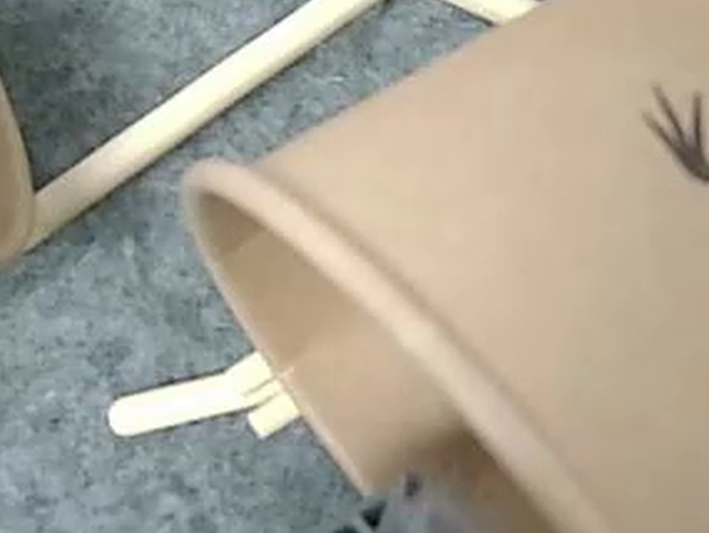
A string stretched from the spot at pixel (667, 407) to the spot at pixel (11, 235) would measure 99 mm.
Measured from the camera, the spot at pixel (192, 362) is 163 mm away.
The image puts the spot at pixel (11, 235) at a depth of 152 mm.
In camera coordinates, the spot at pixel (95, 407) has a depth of 161 mm.
